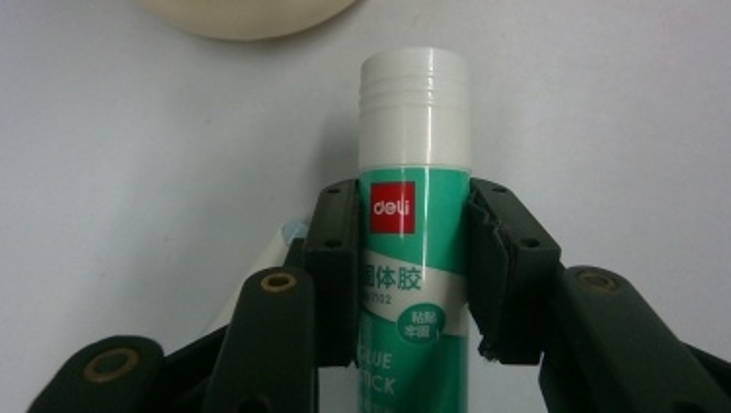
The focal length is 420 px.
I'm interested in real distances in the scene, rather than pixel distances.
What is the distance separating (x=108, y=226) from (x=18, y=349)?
0.046 m

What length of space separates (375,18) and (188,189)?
0.083 metres

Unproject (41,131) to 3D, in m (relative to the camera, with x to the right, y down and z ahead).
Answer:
(-0.108, -0.025, 0.142)

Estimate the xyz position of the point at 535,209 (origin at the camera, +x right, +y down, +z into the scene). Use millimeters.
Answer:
(52, 1, 129)

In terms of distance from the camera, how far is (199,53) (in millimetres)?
142

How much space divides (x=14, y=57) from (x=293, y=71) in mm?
98

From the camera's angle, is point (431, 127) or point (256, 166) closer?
point (431, 127)

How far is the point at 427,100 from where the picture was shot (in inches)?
3.23

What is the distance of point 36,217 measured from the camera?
139mm

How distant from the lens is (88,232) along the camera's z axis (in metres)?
0.137

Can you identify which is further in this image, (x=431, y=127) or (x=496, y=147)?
(x=496, y=147)

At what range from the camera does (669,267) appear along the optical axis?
126mm

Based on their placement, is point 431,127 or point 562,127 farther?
point 562,127

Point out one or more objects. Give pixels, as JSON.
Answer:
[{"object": "green glue stick", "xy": [414, 250]}]

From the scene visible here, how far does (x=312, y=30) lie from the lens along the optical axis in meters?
0.140

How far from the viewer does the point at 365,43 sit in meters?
0.139

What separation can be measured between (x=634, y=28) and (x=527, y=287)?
0.372 feet

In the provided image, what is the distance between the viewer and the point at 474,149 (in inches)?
5.22
